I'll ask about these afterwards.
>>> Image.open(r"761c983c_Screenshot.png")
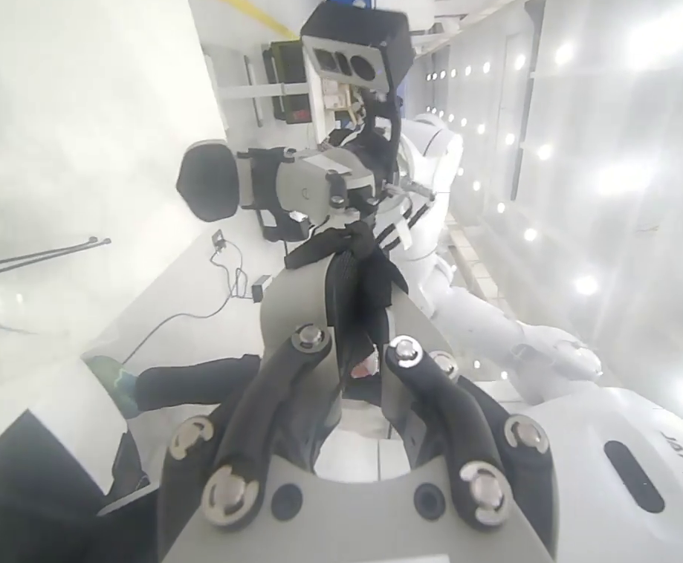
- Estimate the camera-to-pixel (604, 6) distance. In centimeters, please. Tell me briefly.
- 391 centimetres from the camera.
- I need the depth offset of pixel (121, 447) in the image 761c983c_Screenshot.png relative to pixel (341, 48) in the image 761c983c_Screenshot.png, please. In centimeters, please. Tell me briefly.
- 59 centimetres more distance.
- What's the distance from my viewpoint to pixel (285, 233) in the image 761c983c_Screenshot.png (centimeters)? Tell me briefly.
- About 249 centimetres.
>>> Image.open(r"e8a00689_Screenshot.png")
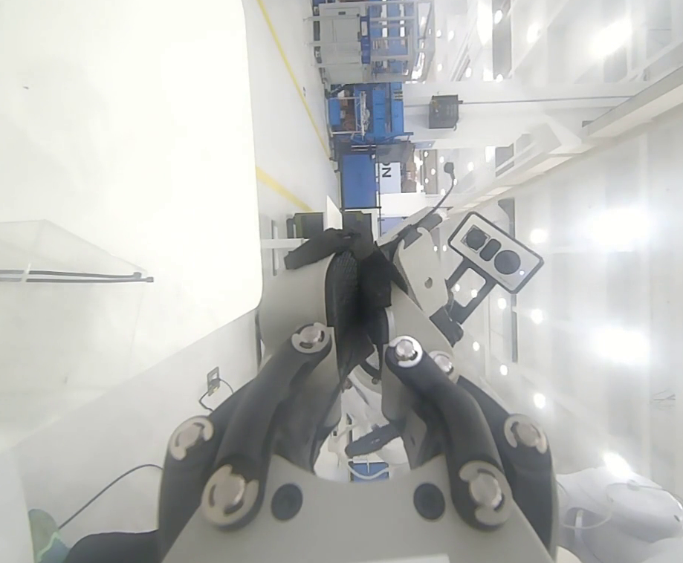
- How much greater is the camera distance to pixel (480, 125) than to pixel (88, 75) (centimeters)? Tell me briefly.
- 513 centimetres more distance.
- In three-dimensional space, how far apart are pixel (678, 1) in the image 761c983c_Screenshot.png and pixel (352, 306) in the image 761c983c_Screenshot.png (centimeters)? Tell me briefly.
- About 587 centimetres.
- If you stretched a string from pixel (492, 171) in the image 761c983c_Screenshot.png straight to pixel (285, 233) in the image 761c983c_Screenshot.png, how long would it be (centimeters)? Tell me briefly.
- Looks like 517 centimetres.
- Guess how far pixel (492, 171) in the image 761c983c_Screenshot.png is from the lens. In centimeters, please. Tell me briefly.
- About 604 centimetres from the camera.
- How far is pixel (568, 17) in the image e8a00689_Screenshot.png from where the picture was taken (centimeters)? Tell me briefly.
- It's about 454 centimetres away.
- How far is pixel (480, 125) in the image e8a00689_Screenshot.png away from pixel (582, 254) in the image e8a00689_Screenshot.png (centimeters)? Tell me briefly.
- 272 centimetres or so.
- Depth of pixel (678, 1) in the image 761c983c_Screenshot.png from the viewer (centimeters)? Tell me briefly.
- That's 328 centimetres.
